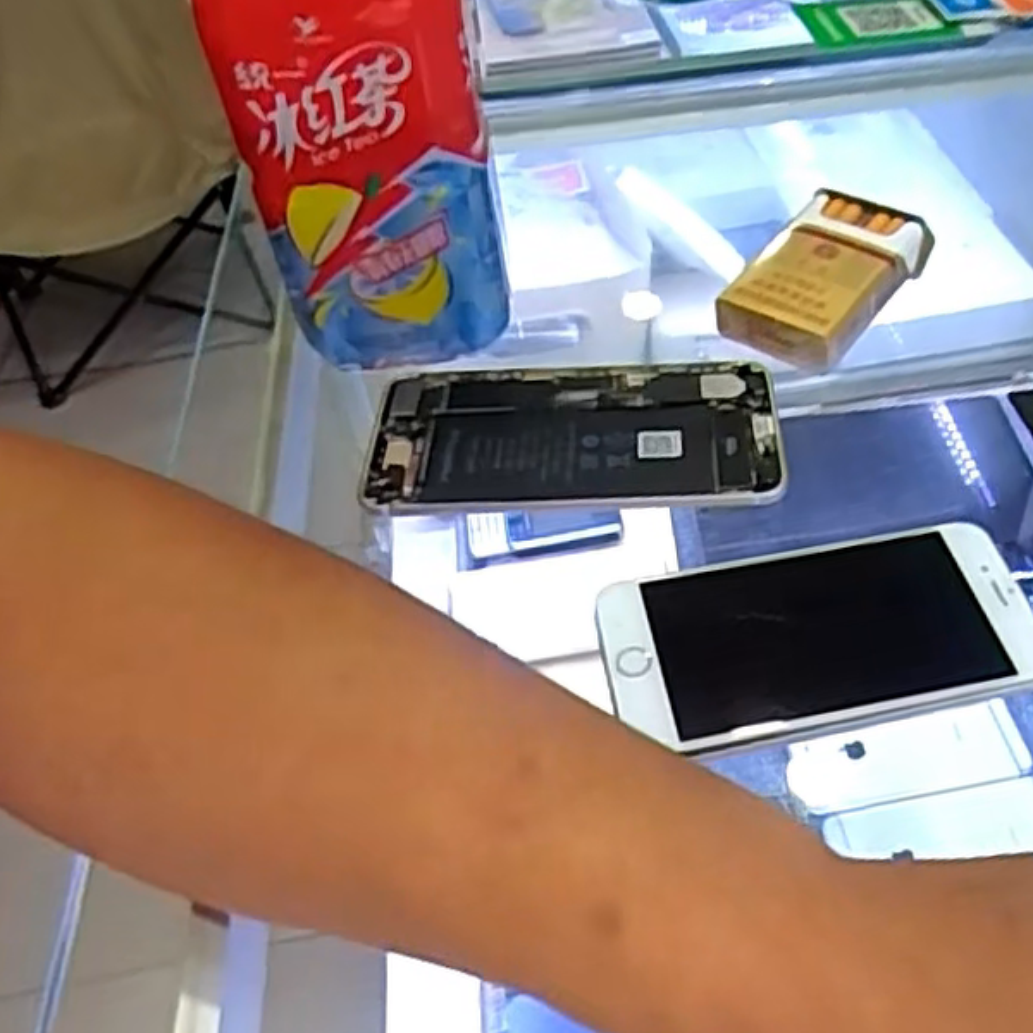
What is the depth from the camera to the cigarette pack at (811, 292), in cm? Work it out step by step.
Opposite edges: (891, 208), (756, 352)
Physical span across the line of sight ≈ 8.7 cm
Span in the image = √((891 − 756)² + (352 − 208)²) = 197 px
Focal length ≈ 1040 px
Depth = focal length × physical span / span in the image = 1040 × 8.7 / 197 = 45.9 cm
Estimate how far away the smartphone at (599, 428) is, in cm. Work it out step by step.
Opposite edges: (369, 449), (782, 436)
Physical span across the line of sight ≈ 16.1 cm
Span in the image = √((782 − 369)² + (449 − 436)²) = 413 px
Depth = focal length × physical span / span in the image = 1040 × 16.1 / 413 = 40.5 cm
